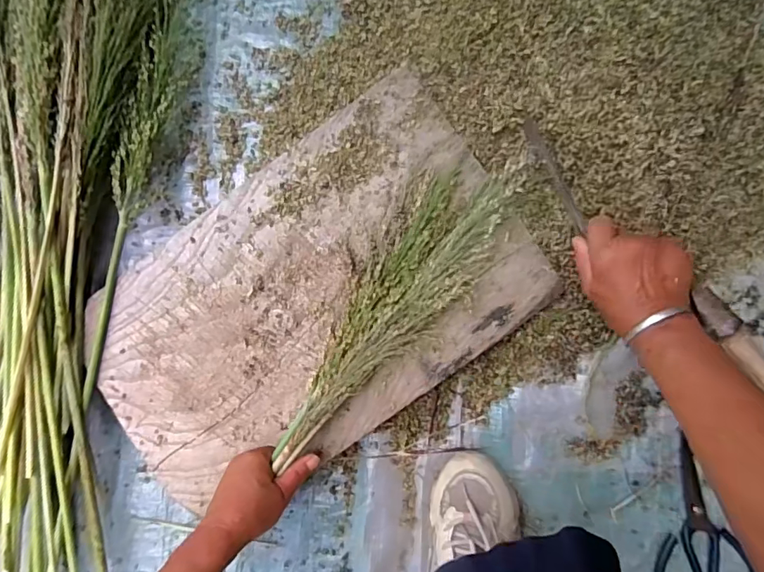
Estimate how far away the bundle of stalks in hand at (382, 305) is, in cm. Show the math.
Endpoints: (458, 184), (273, 472)
Real size ≈ 35.9 cm
Apparent size = √((458 - 273)² + (472 - 184)²) = 342 px
Focal length ≈ 490 px
Depth = focal length · real size / apparent size = 490 · 35.9 / 342 = 51.4 cm
